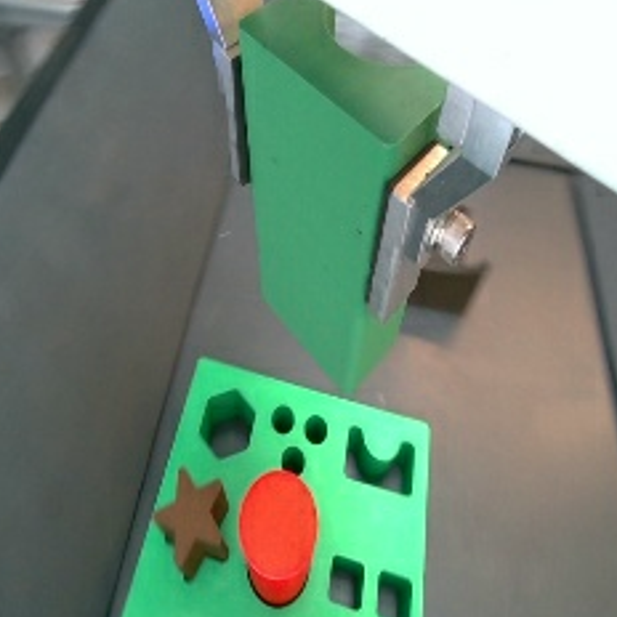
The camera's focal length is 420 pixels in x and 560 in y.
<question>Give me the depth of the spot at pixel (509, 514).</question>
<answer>roughly 16.4 inches</answer>
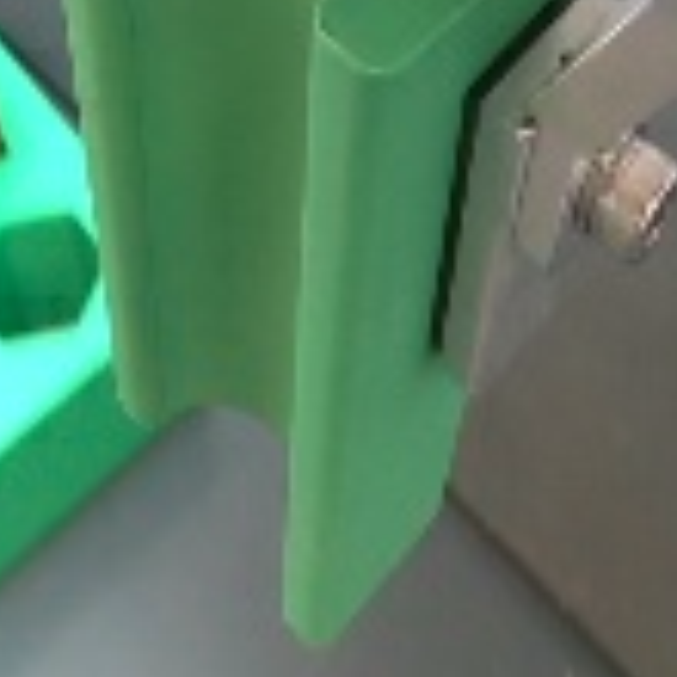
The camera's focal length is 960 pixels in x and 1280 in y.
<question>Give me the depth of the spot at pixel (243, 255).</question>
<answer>roughly 6.4 inches</answer>
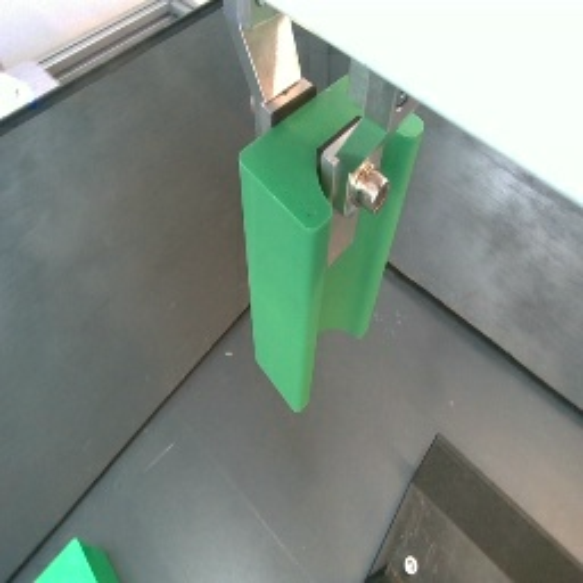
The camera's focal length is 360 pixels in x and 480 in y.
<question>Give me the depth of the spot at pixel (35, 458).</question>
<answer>roughly 11.0 inches</answer>
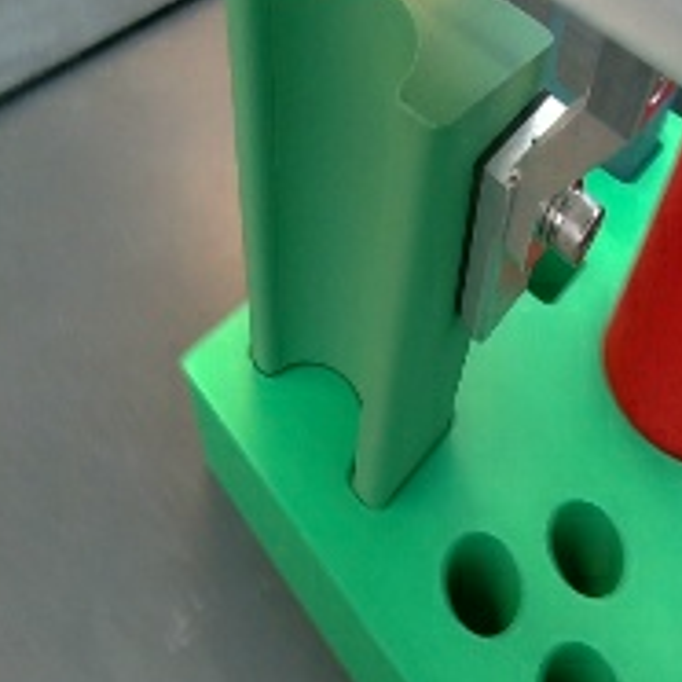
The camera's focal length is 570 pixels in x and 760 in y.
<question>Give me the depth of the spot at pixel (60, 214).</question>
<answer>roughly 11.6 inches</answer>
